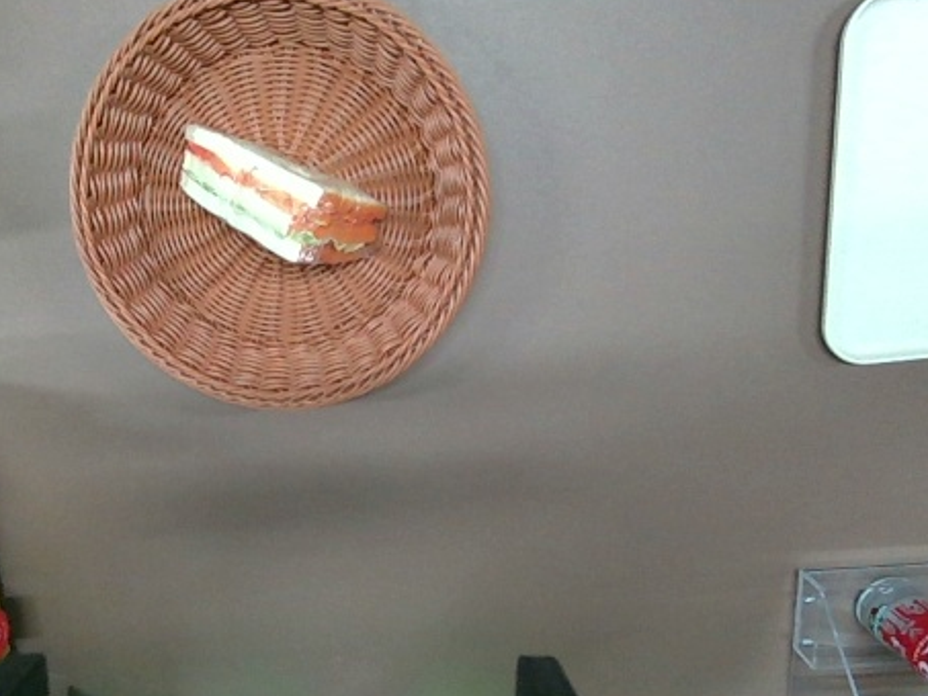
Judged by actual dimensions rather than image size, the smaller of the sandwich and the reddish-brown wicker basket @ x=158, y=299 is the sandwich.
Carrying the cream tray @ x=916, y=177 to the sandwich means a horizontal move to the left in the frame.
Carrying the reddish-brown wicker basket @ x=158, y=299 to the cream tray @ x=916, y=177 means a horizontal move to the right in the frame.
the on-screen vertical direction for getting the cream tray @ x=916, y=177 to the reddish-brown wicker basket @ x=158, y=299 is down
